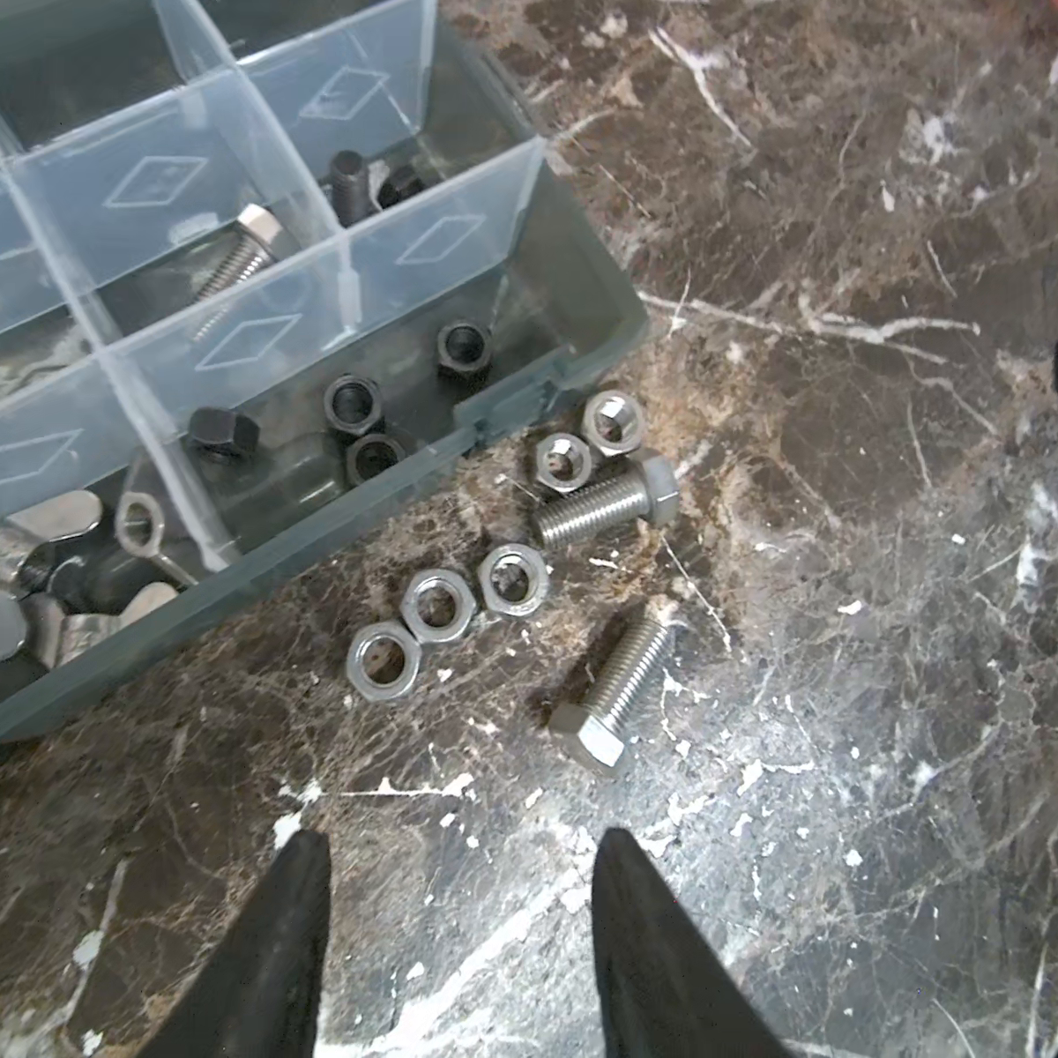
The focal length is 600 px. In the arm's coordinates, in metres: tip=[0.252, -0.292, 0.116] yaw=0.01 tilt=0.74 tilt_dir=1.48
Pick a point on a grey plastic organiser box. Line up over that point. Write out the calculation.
Grey plastic organiser box: at (124, 651)
Going straight down, the gripper lands at: (424, 784)
Offset right in the image: about -0.080 m
Offset up in the image: about 0.036 m
Image right, in the arm's axes = (cos(yaw), sin(yaw)) = (cos(0.01), sin(0.01)) = (1.000, 0.010)
Image up, in the arm's axes = (-sin(yaw), cos(yaw)) = (-0.010, 1.000)
Move = offset right * image right + offset up * image up = -0.080 * (1.000, 0.010) + 0.036 * (-0.010, 1.000) = (-0.080, 0.035) m
Goal = tip + move = (0.252, -0.292) + (-0.080, 0.035) = (0.172, -0.257) m
Distance to move = sqrt((-0.080)^2 + 0.035^2) = 0.087 m
Lined up to begin with (within 0.02 m)? 0.087 >= 0.02, so no
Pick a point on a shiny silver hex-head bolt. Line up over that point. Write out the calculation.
Shiny silver hex-head bolt: at (615, 697)
Going straight down, the gripper lands at: (424, 784)
Offset right in the image: about 0.061 m
Offset up in the image: about 0.025 m
Image right, in the arm's axes = (cos(yaw), sin(yaw)) = (cos(0.01), sin(0.01)) = (1.000, 0.010)
Image up, in the arm's axes = (-sin(yaw), cos(yaw)) = (-0.010, 1.000)
Move = offset right * image right + offset up * image up = 0.061 * (1.000, 0.010) + 0.025 * (-0.010, 1.000) = (0.061, 0.026) m
Goal = tip + move = (0.252, -0.292) + (0.061, 0.026) = (0.313, -0.266) m
Distance to move = sqrt(0.061^2 + 0.026^2) = 0.066 m
Lined up to begin with (within 0.02 m)? 0.066 >= 0.02, so no
